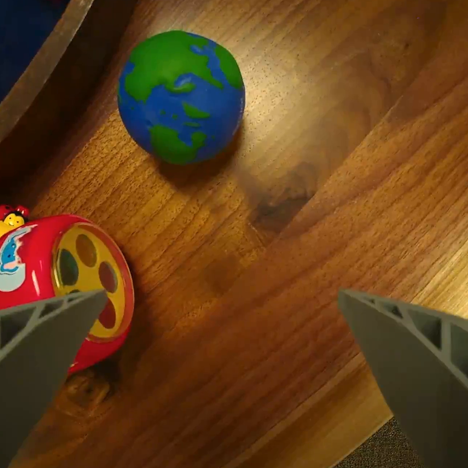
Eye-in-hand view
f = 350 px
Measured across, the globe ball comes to 6 cm.
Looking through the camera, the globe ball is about 15 cm away.
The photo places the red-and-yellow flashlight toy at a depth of 14 cm.
